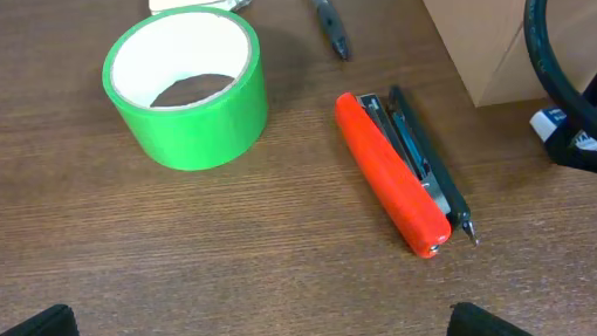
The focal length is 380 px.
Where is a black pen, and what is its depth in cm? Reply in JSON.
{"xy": [328, 13], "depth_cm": 28.3}
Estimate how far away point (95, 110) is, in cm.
26.5
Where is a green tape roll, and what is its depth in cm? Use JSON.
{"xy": [194, 41], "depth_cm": 24.6}
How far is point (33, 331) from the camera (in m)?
0.078
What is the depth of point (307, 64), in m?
0.268
